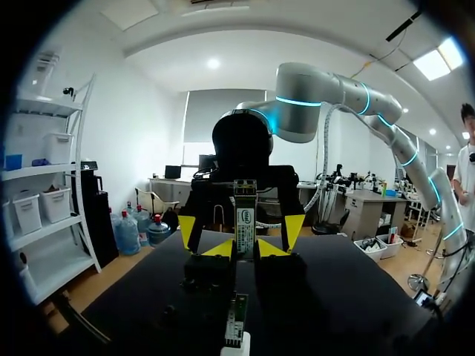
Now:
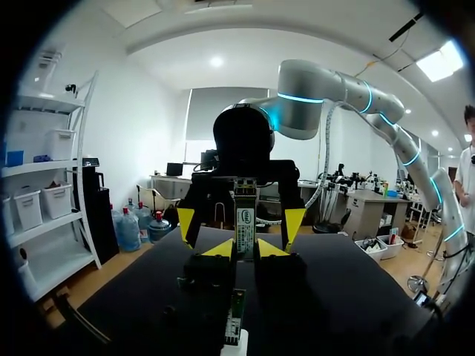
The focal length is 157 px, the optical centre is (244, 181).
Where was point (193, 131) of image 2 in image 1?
[191, 134]
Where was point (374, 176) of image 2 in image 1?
[372, 175]
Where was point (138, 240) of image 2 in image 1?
[137, 243]
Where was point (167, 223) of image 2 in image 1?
[166, 226]
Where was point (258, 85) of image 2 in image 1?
[255, 87]
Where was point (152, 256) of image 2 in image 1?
[153, 259]
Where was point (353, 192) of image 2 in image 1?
[352, 192]
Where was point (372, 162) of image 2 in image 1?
[371, 162]
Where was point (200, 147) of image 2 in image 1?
[198, 149]
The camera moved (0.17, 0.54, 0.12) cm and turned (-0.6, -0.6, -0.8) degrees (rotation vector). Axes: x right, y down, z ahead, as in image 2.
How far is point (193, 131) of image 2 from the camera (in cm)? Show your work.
In image 1: (191, 134)
Lens distortion: too large to triangulate
Estimated depth ≈ 291.7 cm
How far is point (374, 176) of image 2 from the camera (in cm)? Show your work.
In image 1: (372, 175)
Lens distortion: too large to triangulate
Estimated depth ≈ 215.1 cm
